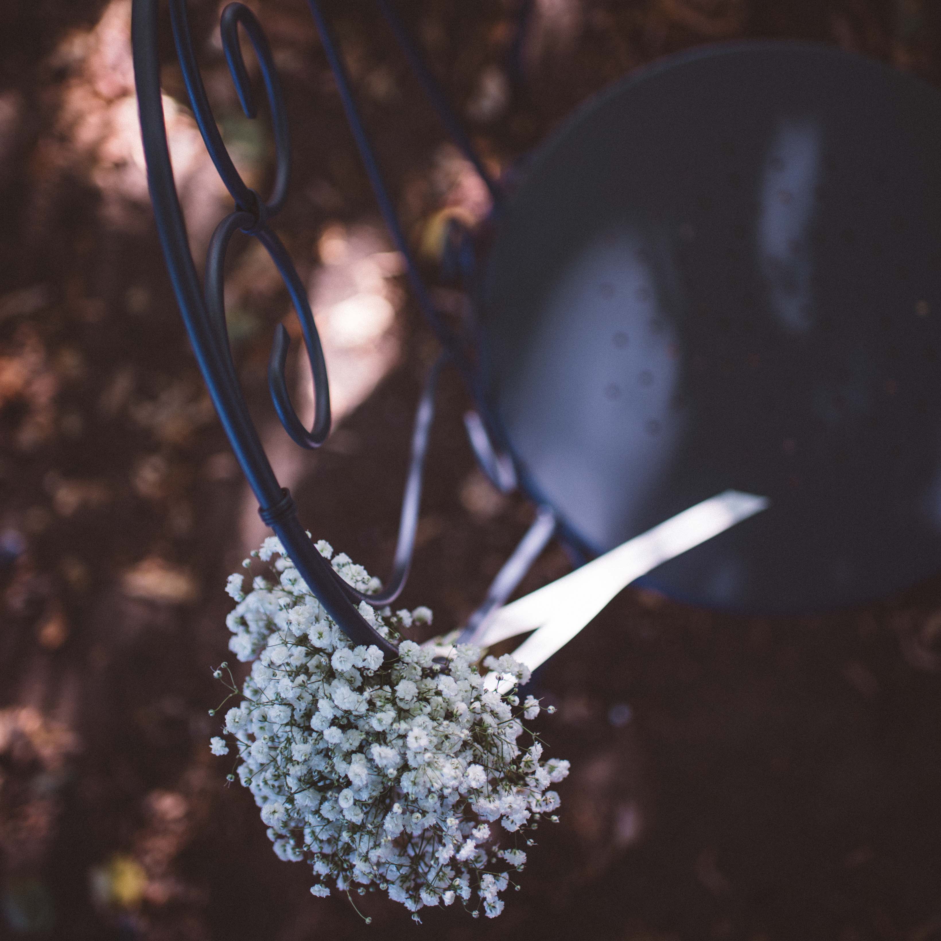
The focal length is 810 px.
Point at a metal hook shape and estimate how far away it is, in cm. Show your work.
Position in the image: (281, 331)
Opposite edges: (226, 217), (322, 442)
Size in the image = √((322 - 226)² + (442 - 217)²) = 245 px
Real size ≈ 10.9 cm
Depth = focal length · real size / size in the image = 810 · 10.9 / 245 = 36.0 cm
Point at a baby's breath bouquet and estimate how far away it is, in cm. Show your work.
Position in the image: (381, 749)
Opposite edges: (229, 591), (508, 873)
Size in the image = √((508 - 229)² + (873 - 591)²) = 397 px
Real size ≈ 17.2 cm
Depth = focal length · real size / size in the image = 810 · 17.2 / 397 = 35.1 cm
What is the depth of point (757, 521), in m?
0.528
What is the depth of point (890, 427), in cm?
53.4
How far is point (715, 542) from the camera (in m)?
0.524
